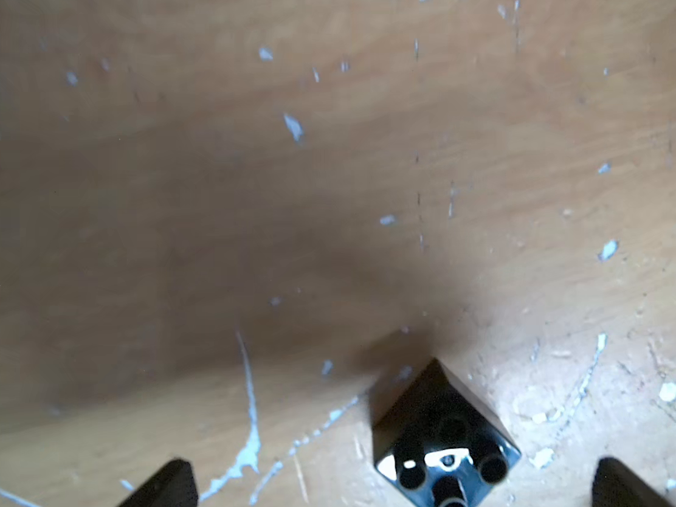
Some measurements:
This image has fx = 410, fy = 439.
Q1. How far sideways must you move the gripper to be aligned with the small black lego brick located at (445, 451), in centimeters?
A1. 1.7 cm to the right.

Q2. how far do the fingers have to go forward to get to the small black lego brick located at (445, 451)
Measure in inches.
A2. 0.6 in.

